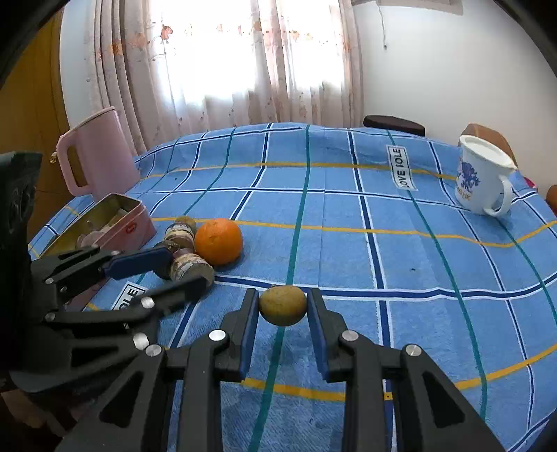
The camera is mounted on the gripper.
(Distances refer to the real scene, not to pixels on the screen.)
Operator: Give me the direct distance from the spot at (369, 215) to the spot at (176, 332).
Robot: 22.8 centimetres.
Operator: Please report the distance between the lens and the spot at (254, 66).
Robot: 102.8 centimetres.
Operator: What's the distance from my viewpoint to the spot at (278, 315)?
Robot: 10.7 centimetres.
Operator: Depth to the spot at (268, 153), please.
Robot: 35.9 centimetres.
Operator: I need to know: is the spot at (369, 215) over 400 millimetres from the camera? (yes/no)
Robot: No.
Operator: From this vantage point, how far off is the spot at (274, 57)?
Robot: 104.9 centimetres.
